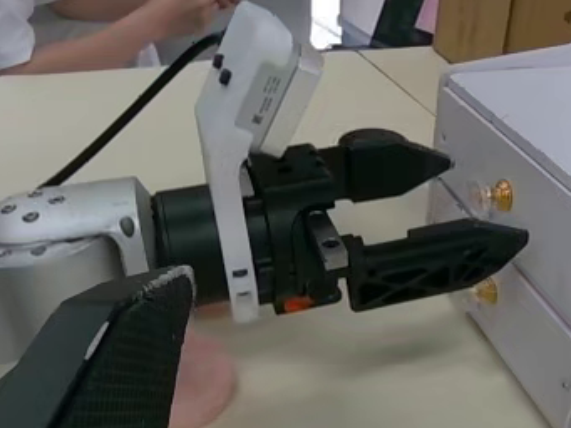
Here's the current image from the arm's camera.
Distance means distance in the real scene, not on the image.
How far are the spot at 25,387 and the spot at 385,412 from each other? Tell me briefly. Answer: Around 25.2 centimeters.
What's the range from the camera to the spot at 518,163? Tell me briefly. Answer: Approximately 27.5 centimeters.
What's the z-distance of the spot at 372,249 from the camera? Tell me briefly. Answer: I'd say 26.1 centimeters.
How far away from the viewer does the spot at 25,387 sit? Tell me briefly. Answer: It's 6.7 centimeters away.
